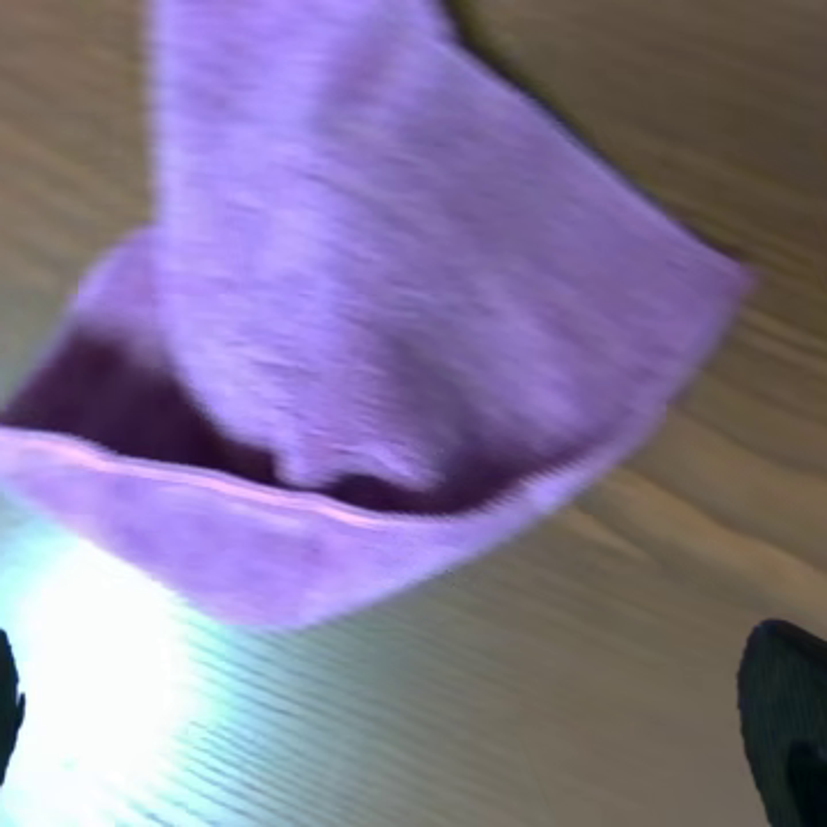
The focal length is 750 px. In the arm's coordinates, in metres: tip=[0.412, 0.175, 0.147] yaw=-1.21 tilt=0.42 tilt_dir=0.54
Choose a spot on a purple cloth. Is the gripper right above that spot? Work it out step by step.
Purple cloth: pixel (400, 325)
Spot straight below the gripper: (402, 511)
Offset right in the picture ≈ -0.002 m
Offset up in the picture ≈ 0.061 m
Picture right, in the arm's axes = (cos(yaw), sin(yaw)) = (cos(-1.21), sin(-1.21)) = (0.353, -0.936)
Picture up, in the arm's axes = (-sin(yaw), cos(yaw)) = (0.936, 0.353)
Move = offset right · picture right + offset up · picture up = -0.002 · (0.353, -0.936) + 0.061 · (0.936, 0.353) = (0.056, 0.023) m
New position = tip + move = (0.412, 0.175) + (0.056, 0.023) = (0.468, 0.198) m
Distance to move = √(0.056² + 0.023²) = 0.061 m
Lined up (within 0.02 m)? 0.061 ≥ 0.02, so no
